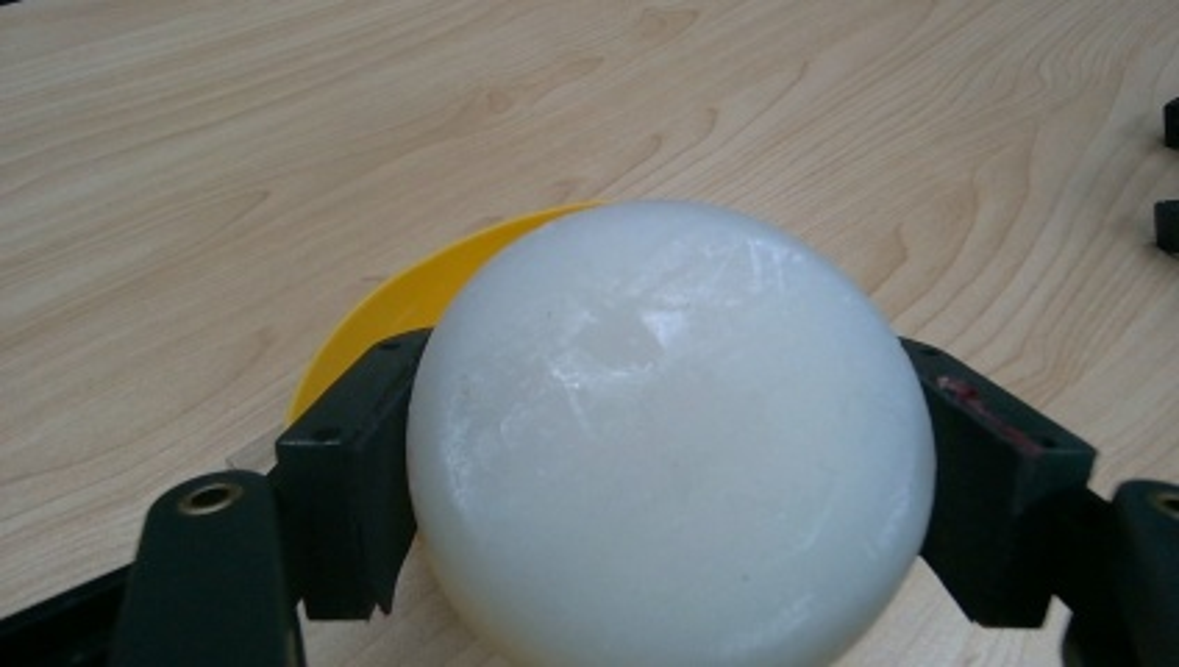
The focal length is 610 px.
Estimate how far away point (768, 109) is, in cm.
28.1
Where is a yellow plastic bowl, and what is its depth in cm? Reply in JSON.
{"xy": [407, 304], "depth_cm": 15.8}
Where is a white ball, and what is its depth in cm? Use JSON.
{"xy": [674, 437], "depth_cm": 6.8}
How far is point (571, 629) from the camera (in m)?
0.064
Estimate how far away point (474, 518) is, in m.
0.068
